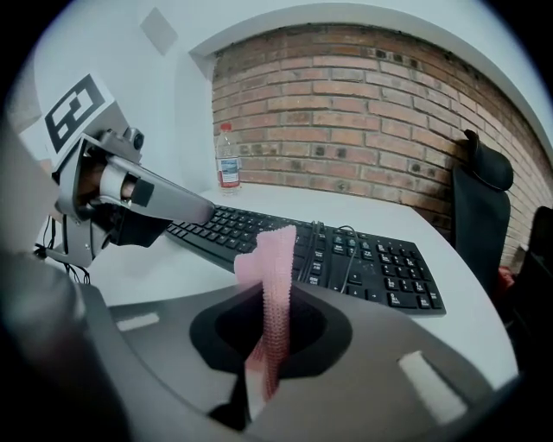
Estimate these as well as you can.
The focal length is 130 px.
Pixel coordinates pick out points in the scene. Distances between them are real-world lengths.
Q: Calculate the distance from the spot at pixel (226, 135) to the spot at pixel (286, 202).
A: Approximately 26.7 centimeters
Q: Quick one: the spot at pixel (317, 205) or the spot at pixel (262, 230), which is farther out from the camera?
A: The spot at pixel (317, 205)
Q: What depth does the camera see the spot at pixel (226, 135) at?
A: Approximately 33.2 centimeters
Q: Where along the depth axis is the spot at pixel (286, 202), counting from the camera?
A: Approximately 37.3 centimeters
